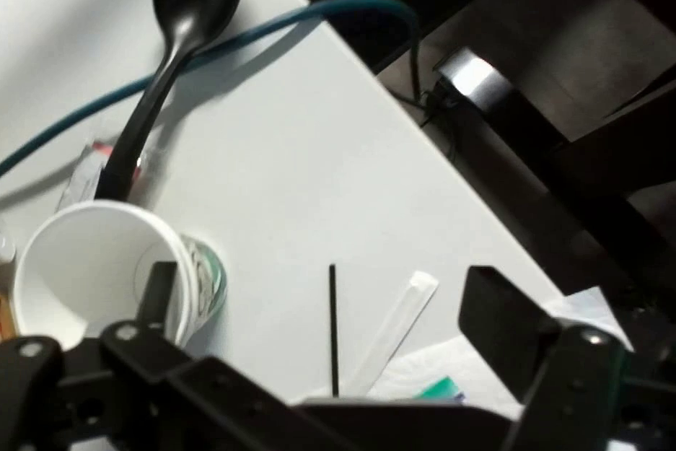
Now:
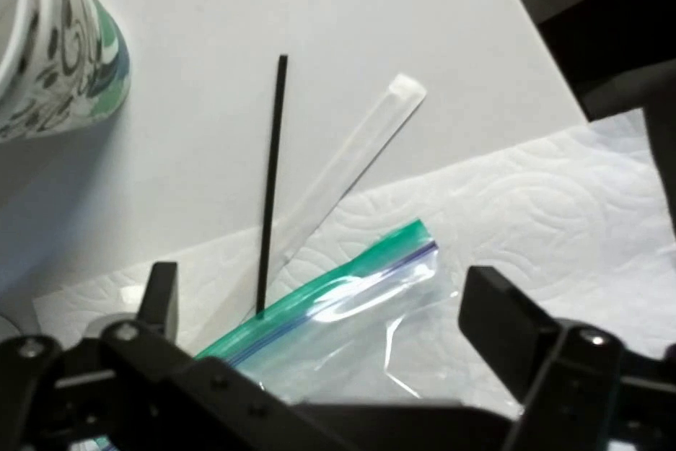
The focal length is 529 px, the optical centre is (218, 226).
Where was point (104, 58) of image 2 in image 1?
[215, 289]
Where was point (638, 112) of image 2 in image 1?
[596, 289]
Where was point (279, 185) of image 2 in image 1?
[340, 355]
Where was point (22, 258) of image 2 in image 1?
hidden
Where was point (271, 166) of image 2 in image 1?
[333, 341]
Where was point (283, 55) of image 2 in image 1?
[332, 264]
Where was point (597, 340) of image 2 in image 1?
on the gripper
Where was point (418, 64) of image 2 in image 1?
[429, 264]
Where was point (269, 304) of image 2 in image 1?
hidden
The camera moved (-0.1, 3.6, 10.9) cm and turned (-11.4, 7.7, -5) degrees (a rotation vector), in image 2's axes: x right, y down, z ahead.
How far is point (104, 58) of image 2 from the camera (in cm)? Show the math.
In image 1: (215, 289)
Lens distortion: small
Without the rotation = (215, 289) rotated by (11.4, -7.7, 5) degrees = (143, 180)
Parallax in y = 180 − 58 = 122 px
Pixels from centre = 180 − 226 = -46 px
Depth = (focal length × move down − pixels from centre × move ahead) ÷ parallax = (529 × 3.6 − (-46) × 10.9) ÷ 122 = (1904.4 − (-501.4)) ÷ 122 = 2405.8 ÷ 122 = 19.7 cm
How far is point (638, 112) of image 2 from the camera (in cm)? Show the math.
In image 1: (596, 289)
Lens distortion: small
Without the rotation = (596, 289) rotated by (11.4, -7.7, 5) degrees = (493, 209)
Parallax in x = 493 − 638 = -145 px
Pixels from centre = 493 − 218 = 275 px
Depth = (focal length × move right − pixels from centre × move ahead) ÷ parallax = (529 × (-0.1) − 275 × 10.9) ÷ (-145) = (-52.9 − 2997.5) ÷ (-145) = -3050.4 ÷ (-145) = 21.0 cm
